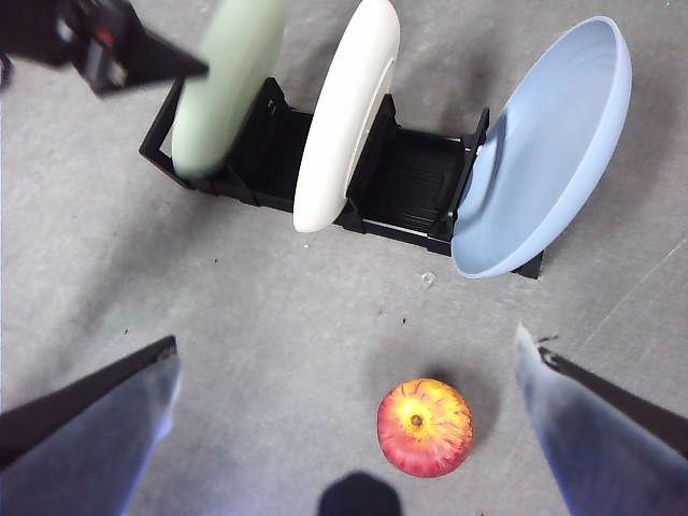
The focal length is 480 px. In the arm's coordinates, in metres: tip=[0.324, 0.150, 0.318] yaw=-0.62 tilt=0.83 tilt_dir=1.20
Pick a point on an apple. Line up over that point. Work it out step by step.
Apple: pixel (426, 427)
Spot straight below the gripper: (435, 428)
Error right in the picture ≈ -0.007 m
Error up in the picture ≈ 0.001 m
Picture right, in the arm's axes = (cos(yaw), sin(yaw)) = (cos(-0.62), sin(-0.62)) = (0.814, -0.581)
Picture up, in the arm's axes = (-sin(yaw), cos(yaw)) = (0.581, 0.814)
Move = error right × picture right + error up × picture up = -0.007 × (0.814, -0.581) + 0.001 × (0.581, 0.814) = (-0.005, 0.005) m
Goal = tip + move = (0.324, 0.150) + (-0.005, 0.005) = (0.319, 0.155) m
Distance to move = √((-0.005)² + 0.005²) = 0.007 m
Already lined up (within 0.02 m)? 0.007 < 0.02, so yes
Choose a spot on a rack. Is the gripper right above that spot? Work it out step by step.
Rack: pixel (398, 183)
Spot straight below the gripper: (435, 428)
Error right in the picture ≈ -0.027 m
Error up in the picture ≈ 0.236 m
Picture right, in the arm's axes = (cos(yaw), sin(yaw)) = (cos(-0.62), sin(-0.62)) = (0.814, -0.581)
Picture up, in the arm's axes = (-sin(yaw), cos(yaw)) = (0.581, 0.814)
Move = error right × picture right + error up × picture up = -0.027 × (0.814, -0.581) + 0.236 × (0.581, 0.814) = (0.115, 0.208) m
Goal = tip + move = (0.324, 0.150) + (0.115, 0.208) = (0.439, 0.358) m
Distance to move = √(0.115² + 0.208²) = 0.238 m
Lined up (within 0.02 m)? 0.238 ≥ 0.02, so no
